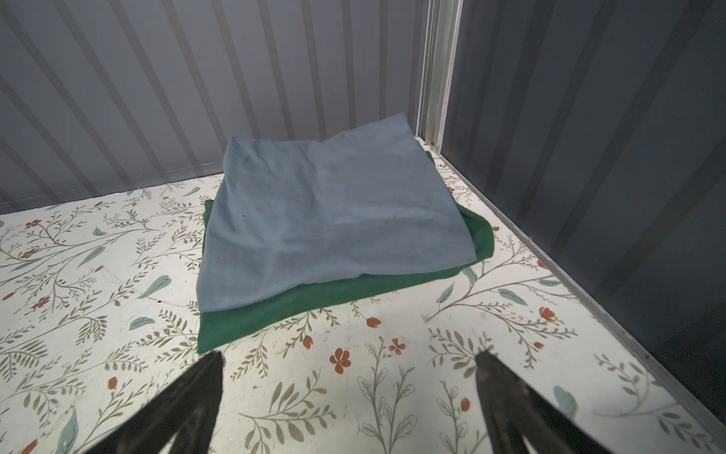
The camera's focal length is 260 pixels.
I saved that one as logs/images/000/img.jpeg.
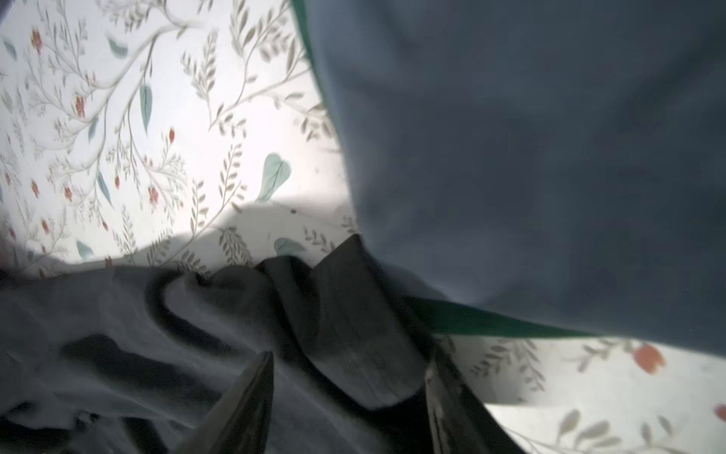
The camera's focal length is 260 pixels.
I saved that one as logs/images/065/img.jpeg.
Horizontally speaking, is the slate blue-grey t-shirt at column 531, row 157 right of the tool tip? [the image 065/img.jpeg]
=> Yes
